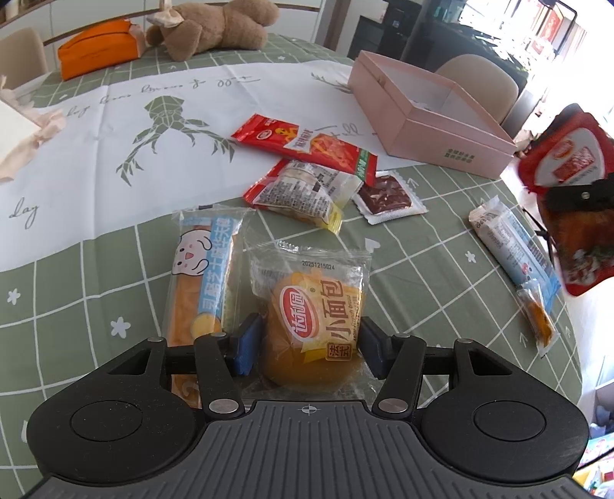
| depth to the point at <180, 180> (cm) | 21.7 |
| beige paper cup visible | nope |
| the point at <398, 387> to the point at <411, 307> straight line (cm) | 14.1 |
